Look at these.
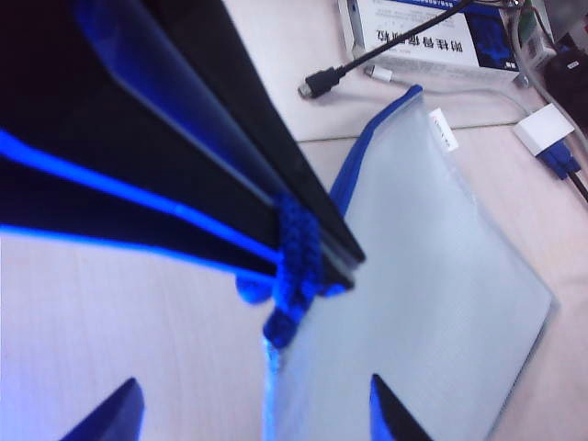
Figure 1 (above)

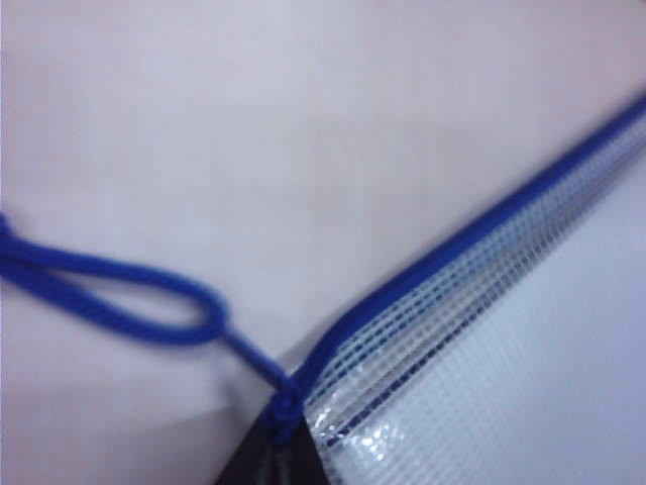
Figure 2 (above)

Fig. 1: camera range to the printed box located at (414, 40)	43 centimetres.
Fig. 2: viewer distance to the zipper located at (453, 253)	13 centimetres.
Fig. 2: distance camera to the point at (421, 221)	13 centimetres.
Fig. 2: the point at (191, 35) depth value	10 centimetres.
